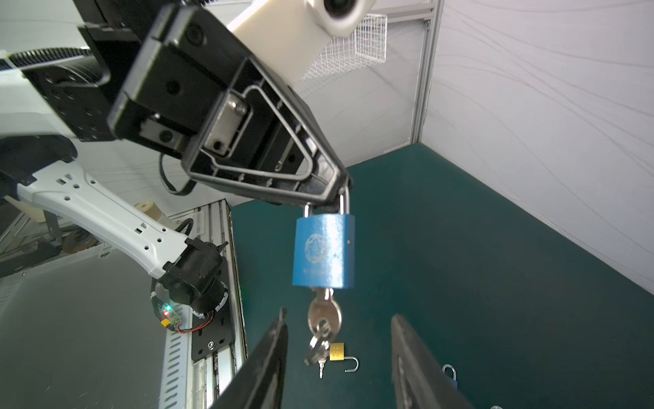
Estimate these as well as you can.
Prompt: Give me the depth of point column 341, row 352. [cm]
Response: 39.2 centimeters

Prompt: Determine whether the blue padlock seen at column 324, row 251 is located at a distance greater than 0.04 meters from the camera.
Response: Yes

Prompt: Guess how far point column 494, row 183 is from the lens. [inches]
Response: 26.8 inches

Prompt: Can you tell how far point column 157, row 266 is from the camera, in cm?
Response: 35.1 centimeters

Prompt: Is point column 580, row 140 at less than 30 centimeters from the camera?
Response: No

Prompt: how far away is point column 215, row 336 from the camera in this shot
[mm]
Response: 421 millimeters

